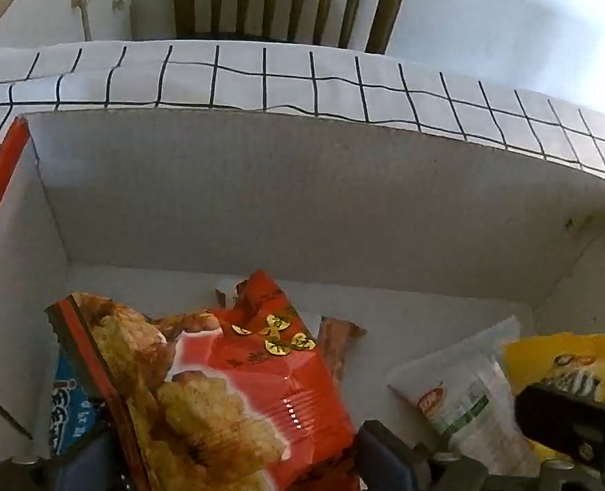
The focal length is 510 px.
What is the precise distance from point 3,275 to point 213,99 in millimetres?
218

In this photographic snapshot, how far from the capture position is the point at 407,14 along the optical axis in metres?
0.98

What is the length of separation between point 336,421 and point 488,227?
0.14m

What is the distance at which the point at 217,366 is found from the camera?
125mm

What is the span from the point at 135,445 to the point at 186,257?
0.14 meters

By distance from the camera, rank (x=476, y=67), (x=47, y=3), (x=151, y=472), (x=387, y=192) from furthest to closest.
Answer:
(x=476, y=67) → (x=47, y=3) → (x=387, y=192) → (x=151, y=472)

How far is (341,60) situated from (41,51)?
243 millimetres

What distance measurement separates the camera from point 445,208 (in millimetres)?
223

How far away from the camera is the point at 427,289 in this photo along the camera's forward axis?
0.883 feet

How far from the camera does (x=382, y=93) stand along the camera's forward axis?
38.0cm

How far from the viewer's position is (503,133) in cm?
37.9

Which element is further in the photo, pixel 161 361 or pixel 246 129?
pixel 246 129

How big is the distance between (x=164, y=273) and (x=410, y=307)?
0.13 meters

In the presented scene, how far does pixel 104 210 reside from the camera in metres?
0.22

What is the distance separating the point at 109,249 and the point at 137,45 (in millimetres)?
216

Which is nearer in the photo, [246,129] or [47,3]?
[246,129]

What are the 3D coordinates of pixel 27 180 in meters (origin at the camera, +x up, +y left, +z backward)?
(0.028, 0.106, -0.181)

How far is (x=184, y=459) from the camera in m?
0.11

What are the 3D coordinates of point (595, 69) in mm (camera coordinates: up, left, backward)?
(447, -722, -1065)

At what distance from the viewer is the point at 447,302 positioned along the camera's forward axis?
0.27 meters

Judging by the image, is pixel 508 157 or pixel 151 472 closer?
pixel 151 472

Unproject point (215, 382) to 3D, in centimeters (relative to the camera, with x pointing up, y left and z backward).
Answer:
(-3.3, 2.1, -12.0)

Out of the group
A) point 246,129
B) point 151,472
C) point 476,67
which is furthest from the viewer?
point 476,67
